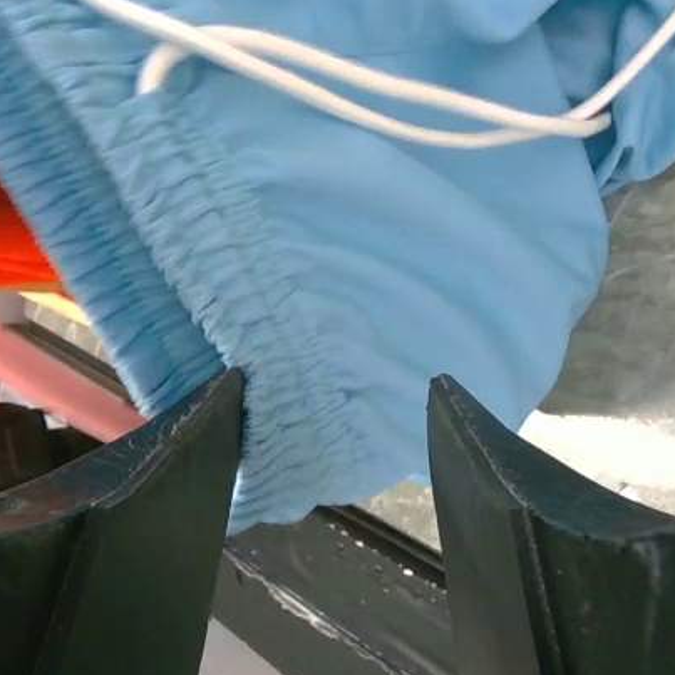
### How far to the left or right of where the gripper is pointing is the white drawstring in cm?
left: 2.5

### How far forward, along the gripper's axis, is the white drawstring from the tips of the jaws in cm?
5.8

